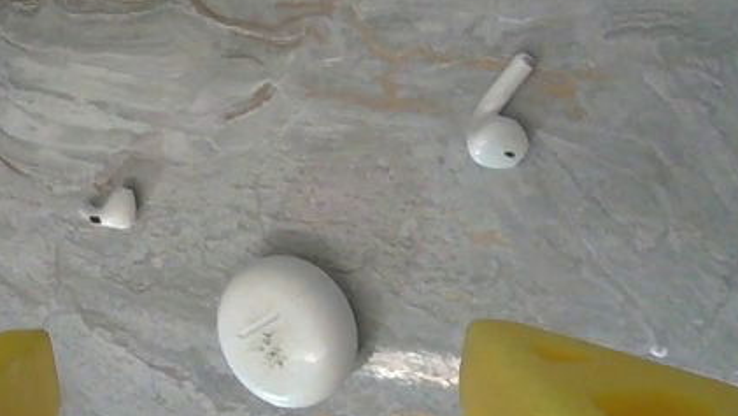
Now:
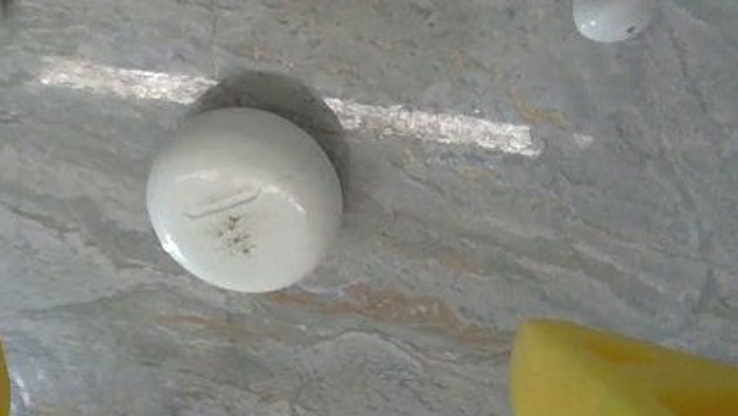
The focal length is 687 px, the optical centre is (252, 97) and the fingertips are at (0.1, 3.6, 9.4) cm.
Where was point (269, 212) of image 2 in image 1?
[290, 326]
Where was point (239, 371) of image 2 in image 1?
out of view
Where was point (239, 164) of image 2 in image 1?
[265, 288]
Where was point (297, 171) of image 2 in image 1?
[305, 291]
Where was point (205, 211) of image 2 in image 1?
[249, 331]
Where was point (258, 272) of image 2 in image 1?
[293, 383]
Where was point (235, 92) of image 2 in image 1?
[278, 248]
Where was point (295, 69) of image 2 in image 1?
[312, 225]
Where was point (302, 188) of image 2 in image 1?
[311, 305]
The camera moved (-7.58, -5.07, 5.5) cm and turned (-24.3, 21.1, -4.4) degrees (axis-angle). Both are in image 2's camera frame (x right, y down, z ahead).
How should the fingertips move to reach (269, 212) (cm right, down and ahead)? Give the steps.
Match in image 1: (290, 326)
Lens distortion: small
With the camera's turn undone = (290, 326) rotated by (24.3, -21.1, 4.4) degrees = (24, 19)
Disparity in x = 24 − 269 = -245 px
Pixels from centre = 24 − 252 = -228 px
Depth = (focal length × move right − pixels from centre × move ahead) ÷ disparity = (687 × (-7.58) − (-228) × 5.5) ÷ (-245) = (-5207.46 − (-1254)) ÷ (-245) = -3953.46 ÷ (-245) = 16.1 cm
Right of the camera = (x − centre x) × depth ÷ focal length = (269 − 252) × 16.1 ÷ 687 = 0.4 cm
Down from the camera = (y − centre y) × depth ÷ focal length = (212 − 97) × 16.1 ÷ 687 = 2.7 cm
Offset = (right, down, depth) − fingertips = (0.4, 2.7, 16.1) − (0.1, 3.6, 9.4) = (0.3, -0.9, 6.7) cm
Would closing now pinch that exact spot? no
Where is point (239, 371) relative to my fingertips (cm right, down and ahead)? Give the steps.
Match in image 1: out of view, so can't triangulate
Depth by eye ≈ 21.4 cm
Right of the camera = (x − centre x) × depth ÷ focal length = (239 − 252) × 21.4 ÷ 687 = -0.4 cm
Down from the camera = (y − centre y) × depth ÷ focal length = (371 − 97) × 21.4 ÷ 687 = 8.5 cm
Offset = (right, down, depth) − fingertips = (-0.4, 8.5, 21.4) − (0.1, 3.6, 9.4) = (-0.5, 4.9, 12.0) cm
Would closing now pinch that exact spot? no
